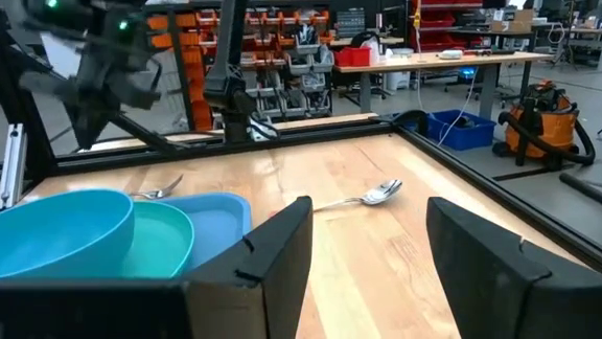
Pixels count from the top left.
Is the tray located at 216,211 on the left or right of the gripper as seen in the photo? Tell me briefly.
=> Hmm, left.
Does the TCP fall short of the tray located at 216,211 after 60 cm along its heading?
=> No
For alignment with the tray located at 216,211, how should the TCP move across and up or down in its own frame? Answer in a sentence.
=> Shift 18.6 cm to the left and 20.0 cm down.
